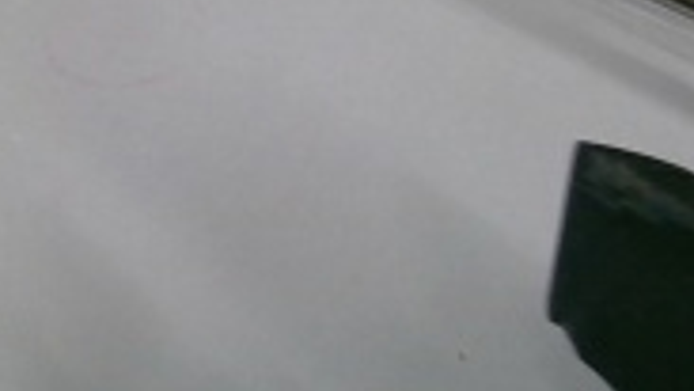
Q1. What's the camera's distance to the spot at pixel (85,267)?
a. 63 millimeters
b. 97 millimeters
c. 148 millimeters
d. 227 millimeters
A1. c.

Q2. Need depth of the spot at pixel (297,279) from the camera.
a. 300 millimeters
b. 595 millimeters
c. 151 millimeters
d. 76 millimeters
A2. c.

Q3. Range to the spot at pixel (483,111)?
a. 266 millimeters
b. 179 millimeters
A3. b.

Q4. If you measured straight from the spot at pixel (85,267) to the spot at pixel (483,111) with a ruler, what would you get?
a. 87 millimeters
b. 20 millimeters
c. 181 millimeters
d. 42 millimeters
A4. a.

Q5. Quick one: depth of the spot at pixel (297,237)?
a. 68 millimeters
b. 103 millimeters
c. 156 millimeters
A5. c.

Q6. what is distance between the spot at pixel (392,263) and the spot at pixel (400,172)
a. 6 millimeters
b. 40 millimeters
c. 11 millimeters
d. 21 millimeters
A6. d.

